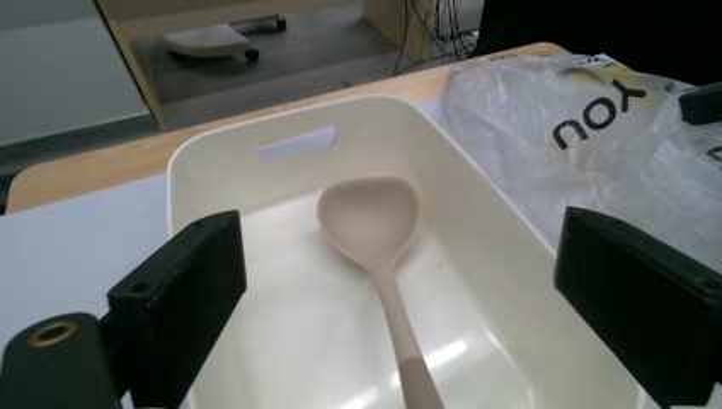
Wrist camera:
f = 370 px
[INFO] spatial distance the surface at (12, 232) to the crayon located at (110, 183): crayon not found
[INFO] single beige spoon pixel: (380, 247)
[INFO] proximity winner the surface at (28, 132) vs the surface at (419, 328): the surface at (419, 328)
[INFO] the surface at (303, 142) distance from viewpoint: 33.8 cm
